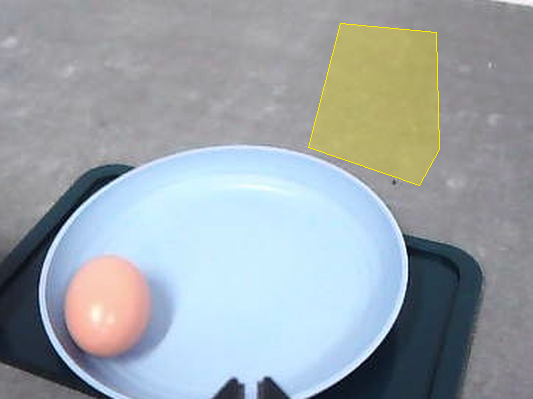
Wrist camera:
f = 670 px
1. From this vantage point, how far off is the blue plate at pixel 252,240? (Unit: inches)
15.9 inches
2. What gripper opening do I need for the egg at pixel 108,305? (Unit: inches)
1.7 inches
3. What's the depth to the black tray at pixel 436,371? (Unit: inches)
13.5 inches
